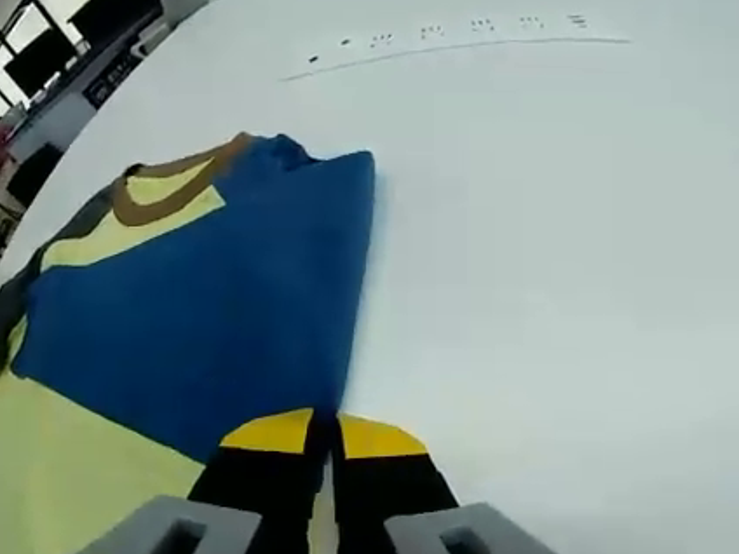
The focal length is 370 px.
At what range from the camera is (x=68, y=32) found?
215.6 cm

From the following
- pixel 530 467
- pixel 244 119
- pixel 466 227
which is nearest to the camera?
pixel 530 467

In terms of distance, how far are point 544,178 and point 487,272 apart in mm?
56

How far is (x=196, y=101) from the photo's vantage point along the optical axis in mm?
310

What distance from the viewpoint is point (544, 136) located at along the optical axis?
0.162 metres

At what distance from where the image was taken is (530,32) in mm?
213

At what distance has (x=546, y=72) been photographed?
18.6 cm

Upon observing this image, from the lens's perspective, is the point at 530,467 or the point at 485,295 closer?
the point at 530,467

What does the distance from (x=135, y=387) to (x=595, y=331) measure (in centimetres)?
19.9

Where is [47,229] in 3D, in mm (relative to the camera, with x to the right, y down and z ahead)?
(-364, -47, 298)

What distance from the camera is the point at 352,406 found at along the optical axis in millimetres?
126

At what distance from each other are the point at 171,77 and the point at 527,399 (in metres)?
0.536

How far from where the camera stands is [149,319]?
161mm

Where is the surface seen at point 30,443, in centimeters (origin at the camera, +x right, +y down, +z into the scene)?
(-21.8, 12.2, 14.7)

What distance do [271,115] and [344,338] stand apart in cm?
18.8

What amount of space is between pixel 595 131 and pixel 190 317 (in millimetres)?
221

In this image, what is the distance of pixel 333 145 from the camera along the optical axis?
202 millimetres

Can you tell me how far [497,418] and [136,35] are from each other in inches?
97.23

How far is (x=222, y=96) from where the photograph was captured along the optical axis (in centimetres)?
29.3

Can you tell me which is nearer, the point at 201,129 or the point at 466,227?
the point at 466,227

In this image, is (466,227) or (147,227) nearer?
(466,227)

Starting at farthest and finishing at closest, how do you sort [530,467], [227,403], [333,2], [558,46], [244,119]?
1. [333,2]
2. [244,119]
3. [558,46]
4. [227,403]
5. [530,467]

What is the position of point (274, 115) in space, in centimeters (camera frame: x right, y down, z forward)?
(-6.7, -11.7, 24.2)
